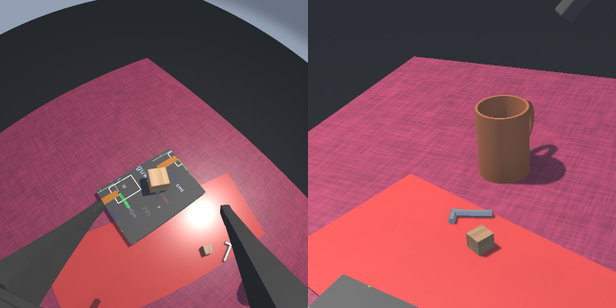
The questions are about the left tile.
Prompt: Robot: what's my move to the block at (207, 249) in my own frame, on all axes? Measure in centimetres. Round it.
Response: right by 7 cm, down by 21 cm, forward by 23 cm

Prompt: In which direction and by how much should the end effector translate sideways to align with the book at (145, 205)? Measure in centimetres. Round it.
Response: left by 7 cm

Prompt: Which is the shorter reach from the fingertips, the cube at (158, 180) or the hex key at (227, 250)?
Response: the cube

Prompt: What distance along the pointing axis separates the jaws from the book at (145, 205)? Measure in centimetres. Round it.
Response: ~27 cm

